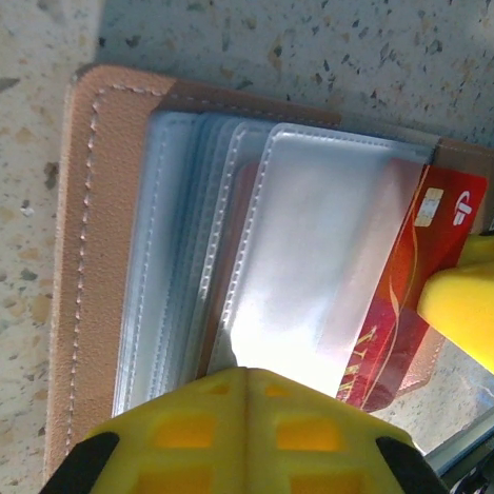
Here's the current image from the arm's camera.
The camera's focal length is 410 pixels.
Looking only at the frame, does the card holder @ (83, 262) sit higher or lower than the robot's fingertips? higher
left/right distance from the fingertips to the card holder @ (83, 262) 2.8cm to the left
